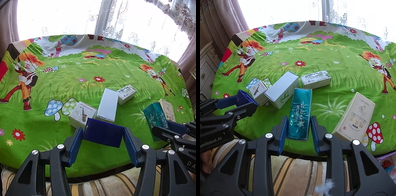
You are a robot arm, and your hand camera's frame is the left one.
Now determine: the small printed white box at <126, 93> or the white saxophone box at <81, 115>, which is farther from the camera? small printed white box
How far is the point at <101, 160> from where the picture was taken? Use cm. 15.5
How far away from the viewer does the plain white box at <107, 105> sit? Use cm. 19.3
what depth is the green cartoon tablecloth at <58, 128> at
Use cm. 18.3
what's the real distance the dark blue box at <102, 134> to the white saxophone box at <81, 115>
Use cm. 7.0
